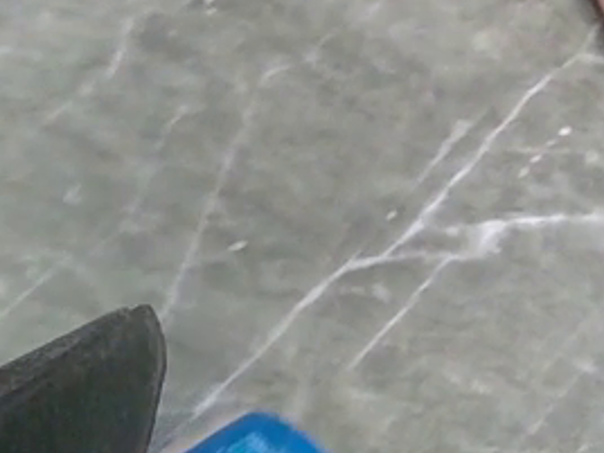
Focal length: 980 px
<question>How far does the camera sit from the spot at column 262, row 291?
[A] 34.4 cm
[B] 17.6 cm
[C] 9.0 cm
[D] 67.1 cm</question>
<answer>A</answer>
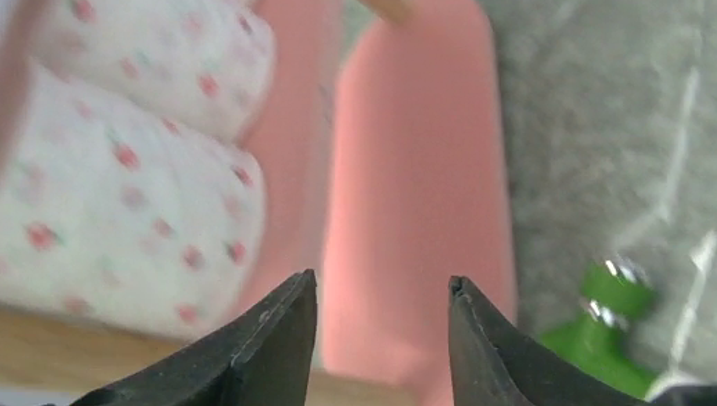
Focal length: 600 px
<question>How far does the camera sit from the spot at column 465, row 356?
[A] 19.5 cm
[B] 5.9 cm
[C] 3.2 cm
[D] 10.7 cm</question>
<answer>D</answer>
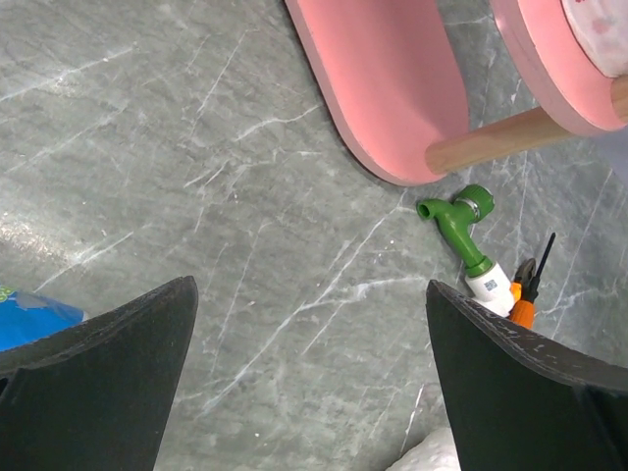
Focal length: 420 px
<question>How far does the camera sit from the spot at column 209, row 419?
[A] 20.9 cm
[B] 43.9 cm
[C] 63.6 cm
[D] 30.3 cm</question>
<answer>D</answer>
